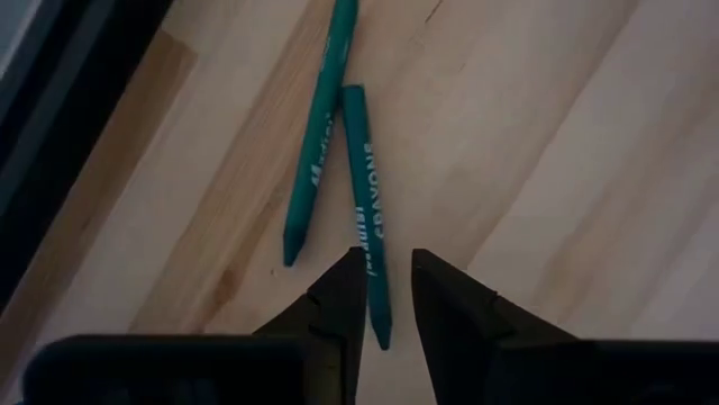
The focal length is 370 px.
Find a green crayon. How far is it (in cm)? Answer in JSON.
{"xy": [367, 209], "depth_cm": 11.8}
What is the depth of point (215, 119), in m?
0.12
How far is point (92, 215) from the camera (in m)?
0.13
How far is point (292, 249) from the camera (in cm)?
12.1
